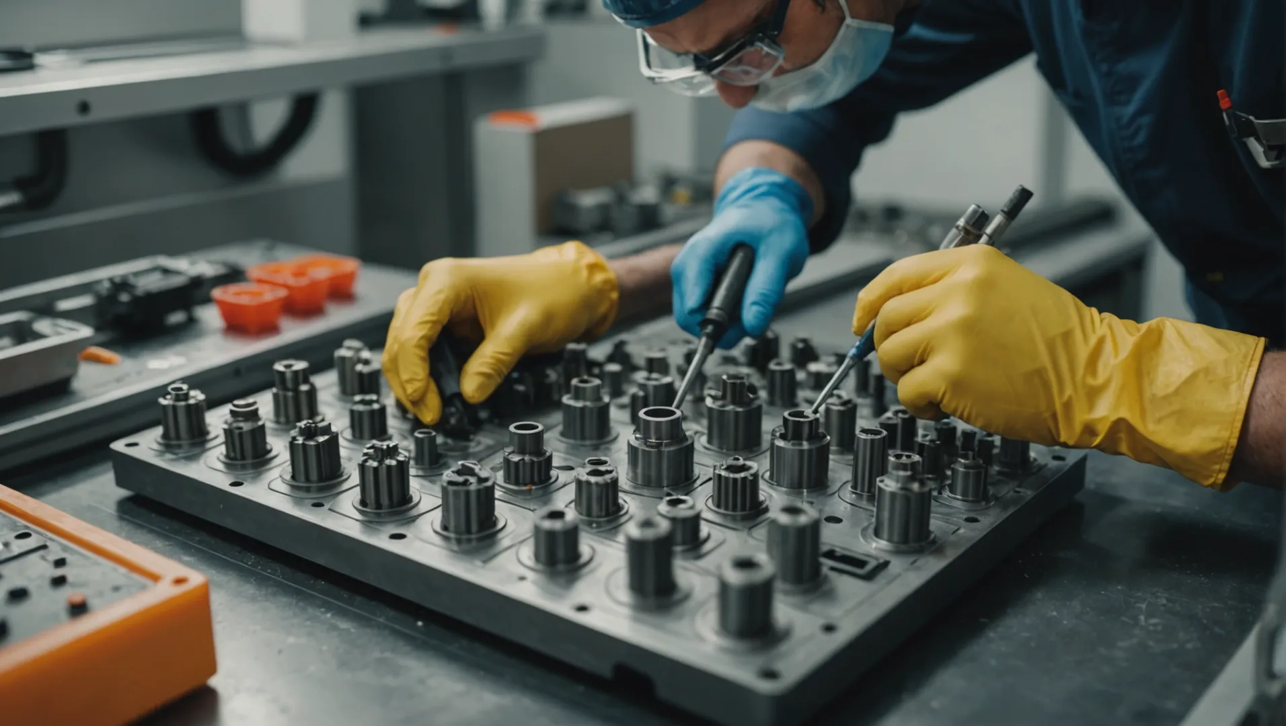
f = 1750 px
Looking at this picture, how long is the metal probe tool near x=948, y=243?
about 0.20 metres
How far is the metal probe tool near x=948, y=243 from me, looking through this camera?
about 1.14 metres
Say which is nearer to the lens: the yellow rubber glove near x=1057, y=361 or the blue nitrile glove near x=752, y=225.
the yellow rubber glove
